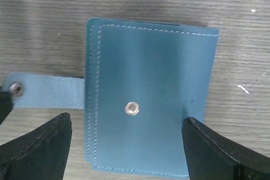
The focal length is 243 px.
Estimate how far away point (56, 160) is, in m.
0.122
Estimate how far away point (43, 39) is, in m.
0.158
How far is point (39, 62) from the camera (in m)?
0.163
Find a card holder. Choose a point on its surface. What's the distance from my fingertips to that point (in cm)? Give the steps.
Where the fingertips would meet: at (126, 122), depth ≈ 14.9 cm
Card holder: at (144, 71), depth ≈ 14.5 cm
Ahead = object depth − fingertip depth = 14.5 − 14.9 = -0.4 cm
Right of the fingertips ≈ 1.1 cm
Down from the fingertips ≈ -3.1 cm
Total distance = √(ahead² + right² + down²) = √((-0.4)² + 1.1² + (-3.1)²) = 3.3 cm
